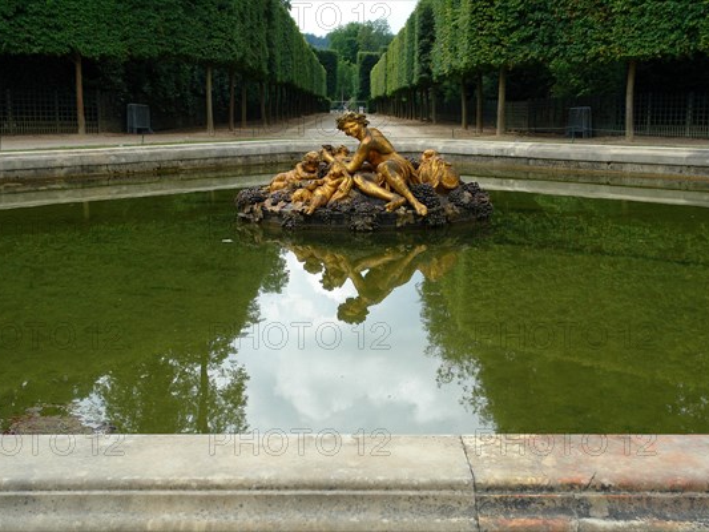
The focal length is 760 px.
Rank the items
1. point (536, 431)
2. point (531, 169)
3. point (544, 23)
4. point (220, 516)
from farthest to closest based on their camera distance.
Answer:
point (544, 23)
point (531, 169)
point (536, 431)
point (220, 516)

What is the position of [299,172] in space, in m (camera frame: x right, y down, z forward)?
(-0.83, -1.42, 11.50)

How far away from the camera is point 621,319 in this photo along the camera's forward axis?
6.00 metres

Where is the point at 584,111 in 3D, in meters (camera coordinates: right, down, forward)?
(8.20, -5.52, 27.25)

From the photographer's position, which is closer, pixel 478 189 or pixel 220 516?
pixel 220 516

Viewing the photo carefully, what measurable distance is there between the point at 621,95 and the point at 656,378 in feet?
87.3

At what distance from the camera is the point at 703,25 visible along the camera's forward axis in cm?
2159

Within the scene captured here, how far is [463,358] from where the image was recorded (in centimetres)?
518

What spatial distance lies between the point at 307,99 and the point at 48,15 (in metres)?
49.4

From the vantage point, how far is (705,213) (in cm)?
1174

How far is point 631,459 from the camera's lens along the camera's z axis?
2.92 metres

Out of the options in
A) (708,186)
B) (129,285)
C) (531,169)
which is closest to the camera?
(129,285)

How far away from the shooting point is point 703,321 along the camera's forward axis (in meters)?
5.99

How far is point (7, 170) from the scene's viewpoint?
625 inches

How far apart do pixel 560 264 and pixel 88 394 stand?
5.29 meters

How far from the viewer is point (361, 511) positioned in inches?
108

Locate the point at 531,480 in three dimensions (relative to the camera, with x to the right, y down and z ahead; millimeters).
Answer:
(643, 781, 2777)

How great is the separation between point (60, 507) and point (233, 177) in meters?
15.4

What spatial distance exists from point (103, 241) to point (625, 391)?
6.83 metres

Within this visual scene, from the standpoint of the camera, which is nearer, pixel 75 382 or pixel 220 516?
pixel 220 516

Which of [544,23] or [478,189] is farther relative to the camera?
[544,23]

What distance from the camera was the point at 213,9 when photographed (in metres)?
28.0

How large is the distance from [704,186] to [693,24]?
332 inches
